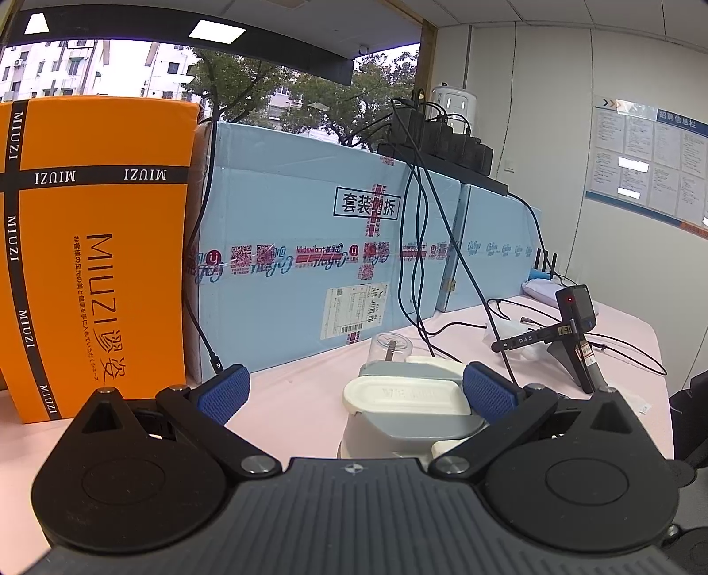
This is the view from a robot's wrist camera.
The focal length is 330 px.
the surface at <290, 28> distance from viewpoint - 2.88 m.
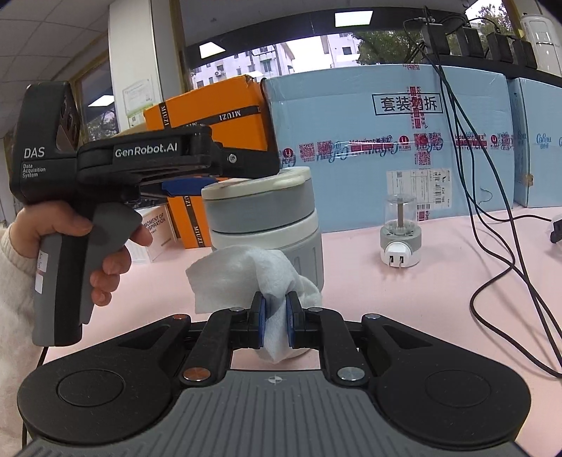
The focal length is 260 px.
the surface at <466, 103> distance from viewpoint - 0.34 m.
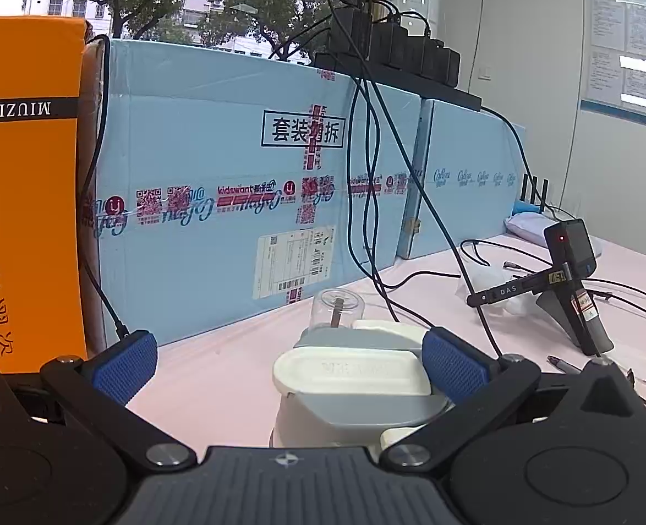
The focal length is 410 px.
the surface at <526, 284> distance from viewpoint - 0.51 m.
